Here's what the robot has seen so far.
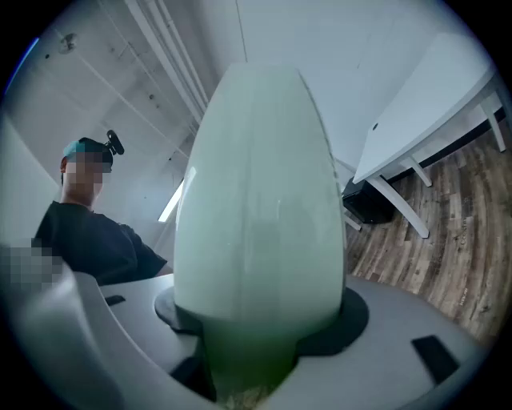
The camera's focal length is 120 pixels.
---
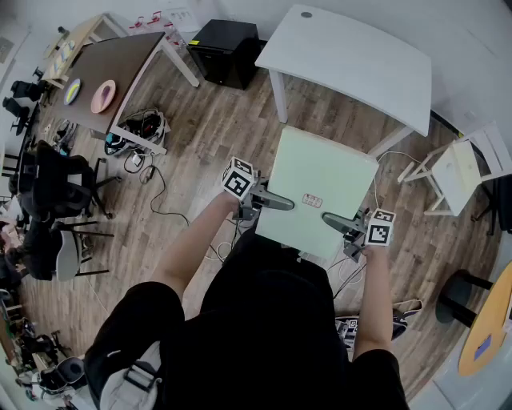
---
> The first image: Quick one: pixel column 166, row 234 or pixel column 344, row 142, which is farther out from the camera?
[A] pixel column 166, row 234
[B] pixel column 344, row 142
A
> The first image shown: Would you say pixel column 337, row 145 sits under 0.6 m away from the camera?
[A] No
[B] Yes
A
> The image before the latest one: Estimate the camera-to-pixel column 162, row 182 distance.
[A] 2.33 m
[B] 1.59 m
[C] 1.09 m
A
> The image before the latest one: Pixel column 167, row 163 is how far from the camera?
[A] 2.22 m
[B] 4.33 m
A
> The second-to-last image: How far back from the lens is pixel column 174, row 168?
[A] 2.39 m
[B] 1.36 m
A
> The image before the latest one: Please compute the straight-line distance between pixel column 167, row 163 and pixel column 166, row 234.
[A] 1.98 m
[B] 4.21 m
A
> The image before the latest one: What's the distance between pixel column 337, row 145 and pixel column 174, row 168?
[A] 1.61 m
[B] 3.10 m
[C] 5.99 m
B
